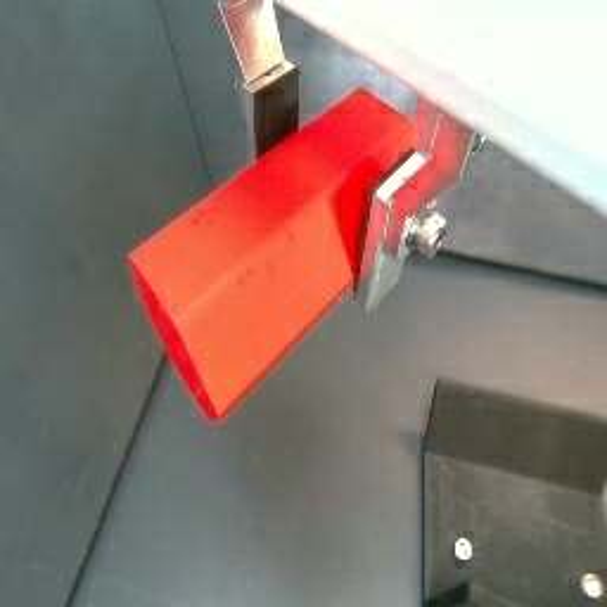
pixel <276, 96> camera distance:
14.7 cm
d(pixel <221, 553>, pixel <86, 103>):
26.3 cm
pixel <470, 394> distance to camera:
25.0 cm
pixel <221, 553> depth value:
23.7 cm
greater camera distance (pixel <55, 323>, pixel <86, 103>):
Pixel <86, 103>
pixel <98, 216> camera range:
27.2 cm
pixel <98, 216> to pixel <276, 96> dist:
18.6 cm
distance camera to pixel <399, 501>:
25.3 cm
